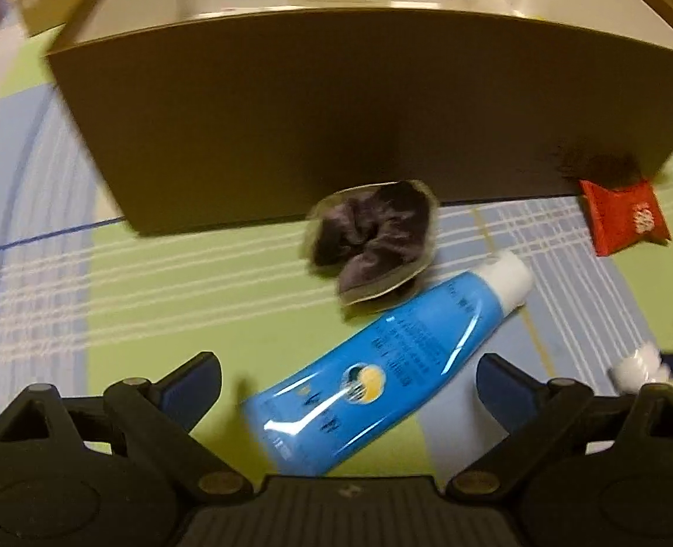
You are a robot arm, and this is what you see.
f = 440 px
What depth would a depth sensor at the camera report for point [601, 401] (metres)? The camera is separated from point [601, 401] by 0.084 m.
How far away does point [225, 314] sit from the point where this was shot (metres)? Along the camera's viewing axis, point [225, 314] is 0.205 m out.
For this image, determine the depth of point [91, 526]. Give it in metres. Point [91, 526] sits 0.046 m from the camera.
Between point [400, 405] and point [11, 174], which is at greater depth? Ranking point [400, 405] and point [11, 174] by depth, the farther comes out as point [11, 174].
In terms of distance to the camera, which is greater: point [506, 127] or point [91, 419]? Between point [506, 127] and point [91, 419], the greater distance from the camera belongs to point [506, 127].
